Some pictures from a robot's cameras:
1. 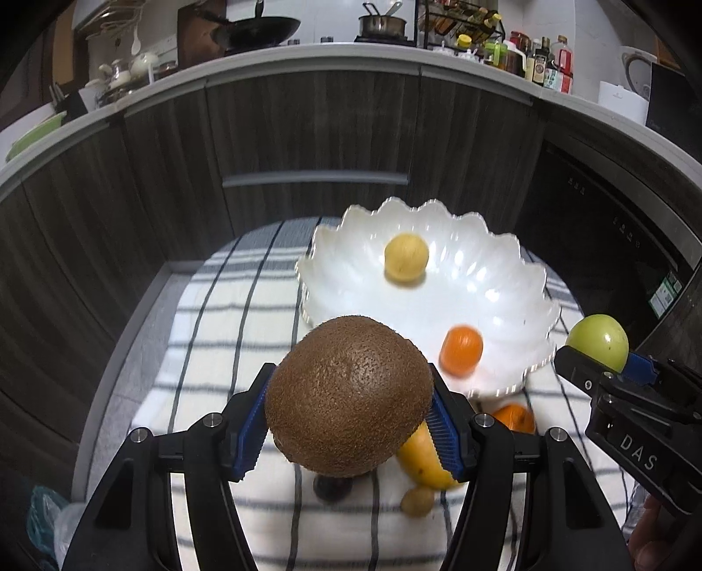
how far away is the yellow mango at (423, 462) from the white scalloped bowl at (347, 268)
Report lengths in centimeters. approx. 23.0 cm
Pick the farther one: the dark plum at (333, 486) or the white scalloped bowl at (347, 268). the white scalloped bowl
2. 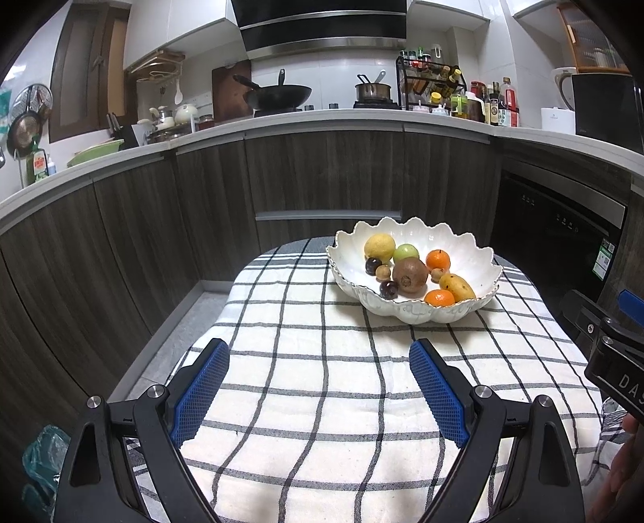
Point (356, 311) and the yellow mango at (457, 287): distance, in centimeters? approx. 15.1 cm
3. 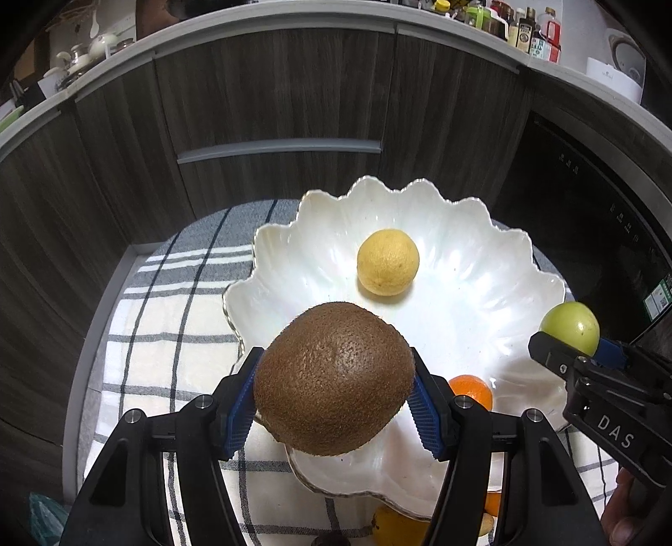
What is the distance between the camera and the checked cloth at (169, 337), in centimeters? approx. 20.5 cm
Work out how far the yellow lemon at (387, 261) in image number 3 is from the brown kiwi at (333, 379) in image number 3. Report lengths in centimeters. approx. 13.9 cm
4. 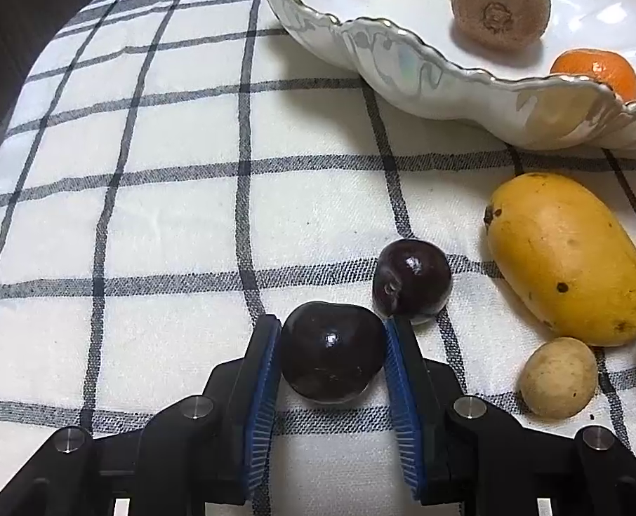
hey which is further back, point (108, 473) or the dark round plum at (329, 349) the dark round plum at (329, 349)
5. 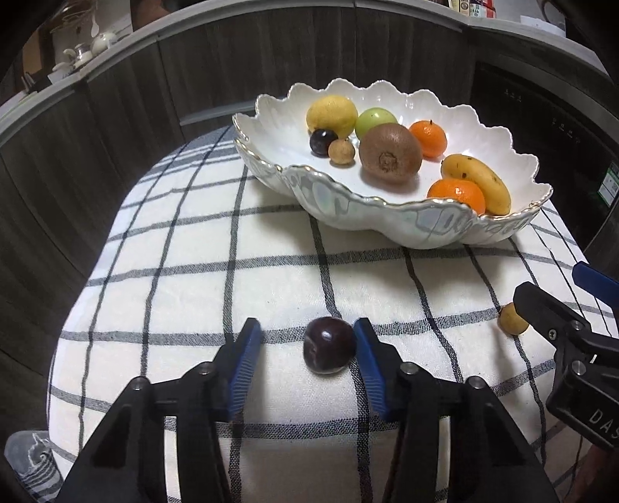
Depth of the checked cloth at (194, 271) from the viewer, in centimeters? approx. 15.5 cm
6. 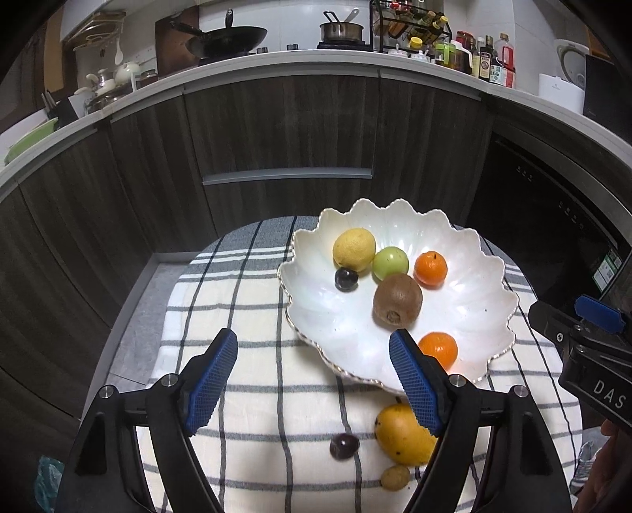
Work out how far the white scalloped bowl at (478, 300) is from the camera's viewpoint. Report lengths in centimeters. approx. 26.4 cm
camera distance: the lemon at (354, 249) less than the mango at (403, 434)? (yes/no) no
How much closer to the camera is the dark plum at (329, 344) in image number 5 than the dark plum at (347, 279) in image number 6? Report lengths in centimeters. 19.6 cm
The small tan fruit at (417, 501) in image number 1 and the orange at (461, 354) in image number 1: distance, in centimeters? approx. 13.0 cm
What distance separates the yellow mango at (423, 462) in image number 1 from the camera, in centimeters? approx. 16.8 cm
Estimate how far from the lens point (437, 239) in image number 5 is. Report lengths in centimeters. approx. 10.9 cm
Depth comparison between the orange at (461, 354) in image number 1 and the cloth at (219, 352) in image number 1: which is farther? the cloth
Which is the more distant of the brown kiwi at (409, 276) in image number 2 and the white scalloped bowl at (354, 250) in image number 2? the white scalloped bowl
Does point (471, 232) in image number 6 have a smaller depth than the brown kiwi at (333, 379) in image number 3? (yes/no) no
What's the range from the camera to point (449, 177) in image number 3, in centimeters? approx. 68.0 cm
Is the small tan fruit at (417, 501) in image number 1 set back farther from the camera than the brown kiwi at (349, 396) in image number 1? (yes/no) yes
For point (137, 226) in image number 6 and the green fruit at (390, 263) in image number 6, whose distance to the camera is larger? point (137, 226) in image number 6
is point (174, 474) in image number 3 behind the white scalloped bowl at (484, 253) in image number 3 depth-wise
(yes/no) no
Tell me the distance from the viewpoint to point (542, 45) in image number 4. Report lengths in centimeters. approx. 21.0 cm
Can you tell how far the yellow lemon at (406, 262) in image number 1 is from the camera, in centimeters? approx. 29.8 cm
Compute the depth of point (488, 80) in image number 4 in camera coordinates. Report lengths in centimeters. approx. 11.9 cm
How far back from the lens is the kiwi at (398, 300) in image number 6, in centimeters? approx. 24.1 cm
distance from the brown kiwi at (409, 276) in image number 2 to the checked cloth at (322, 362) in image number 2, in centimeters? approx. 17.7 cm
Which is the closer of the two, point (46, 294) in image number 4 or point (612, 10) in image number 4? point (46, 294) in image number 4
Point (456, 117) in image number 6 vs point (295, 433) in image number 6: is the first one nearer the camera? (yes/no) no
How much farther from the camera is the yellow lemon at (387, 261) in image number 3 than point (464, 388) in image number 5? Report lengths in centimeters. 13.5 cm
